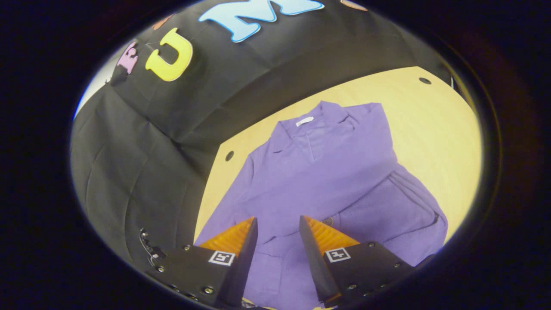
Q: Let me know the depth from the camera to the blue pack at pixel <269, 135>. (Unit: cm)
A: This photo doesn't show any blue pack.
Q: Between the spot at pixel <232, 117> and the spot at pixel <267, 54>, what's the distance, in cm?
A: Roughly 36.3 centimeters in a straight line.
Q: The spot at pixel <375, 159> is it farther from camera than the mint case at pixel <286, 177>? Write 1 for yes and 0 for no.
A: I'd need a view that shows the mint case, and this one doesn't.
